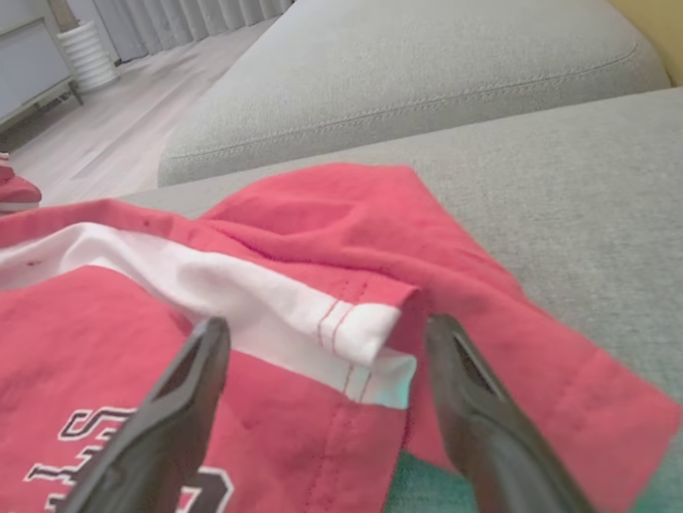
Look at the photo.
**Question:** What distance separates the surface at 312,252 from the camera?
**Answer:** I'd estimate 131 mm.

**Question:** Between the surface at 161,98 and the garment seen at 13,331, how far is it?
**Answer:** It comes to 2564 mm.

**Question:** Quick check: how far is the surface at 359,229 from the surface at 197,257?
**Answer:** My estimate is 53 mm.

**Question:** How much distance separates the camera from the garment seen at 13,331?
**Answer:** Depth: 150 mm.

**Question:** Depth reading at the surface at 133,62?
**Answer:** Depth: 3811 mm.

